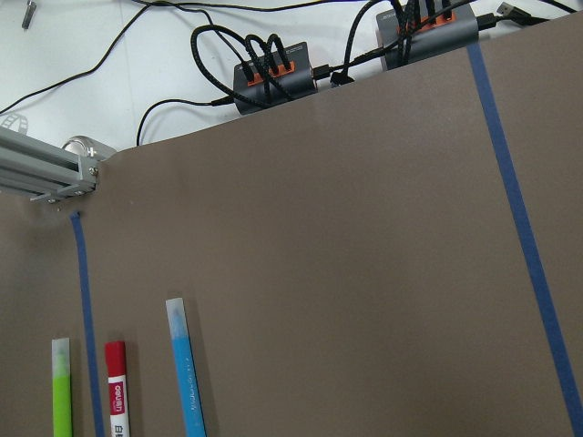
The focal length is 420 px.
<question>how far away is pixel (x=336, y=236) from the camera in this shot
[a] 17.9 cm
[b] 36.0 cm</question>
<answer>b</answer>
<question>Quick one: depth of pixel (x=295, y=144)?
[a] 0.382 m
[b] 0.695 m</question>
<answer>a</answer>
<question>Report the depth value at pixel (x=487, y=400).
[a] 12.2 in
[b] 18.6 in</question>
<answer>a</answer>
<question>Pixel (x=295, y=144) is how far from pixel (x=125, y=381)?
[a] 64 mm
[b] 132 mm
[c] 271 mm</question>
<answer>c</answer>
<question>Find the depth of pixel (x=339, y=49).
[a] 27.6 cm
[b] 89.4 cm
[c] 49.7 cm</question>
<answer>c</answer>
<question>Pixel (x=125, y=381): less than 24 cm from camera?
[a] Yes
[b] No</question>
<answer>b</answer>
